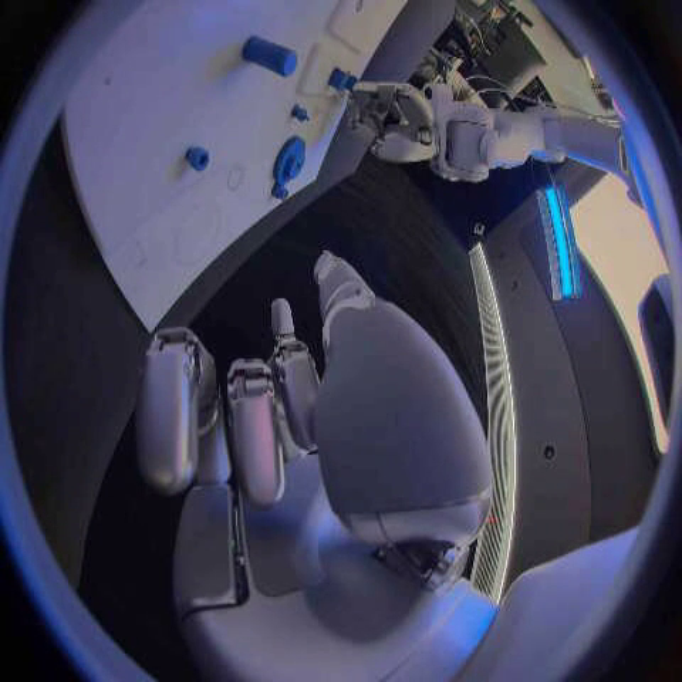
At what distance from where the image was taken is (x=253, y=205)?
0.234 m

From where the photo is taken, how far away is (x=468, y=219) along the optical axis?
2108mm

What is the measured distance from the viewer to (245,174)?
0.576 ft

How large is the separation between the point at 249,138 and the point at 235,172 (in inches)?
1.31

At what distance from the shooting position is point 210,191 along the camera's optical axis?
0.474ft

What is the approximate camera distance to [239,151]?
5.65 inches

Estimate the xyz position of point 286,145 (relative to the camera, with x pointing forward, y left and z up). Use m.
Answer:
(0.201, 0.065, 0.208)

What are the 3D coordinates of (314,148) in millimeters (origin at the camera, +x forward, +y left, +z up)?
(278, 36, 276)

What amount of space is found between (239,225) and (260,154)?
3.45 inches

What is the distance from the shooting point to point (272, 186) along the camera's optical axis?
248mm

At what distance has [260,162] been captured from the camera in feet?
0.610

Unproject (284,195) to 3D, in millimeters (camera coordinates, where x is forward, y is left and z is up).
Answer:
(260, 77, 180)

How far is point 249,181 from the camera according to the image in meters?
0.191

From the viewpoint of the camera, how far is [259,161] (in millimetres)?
182
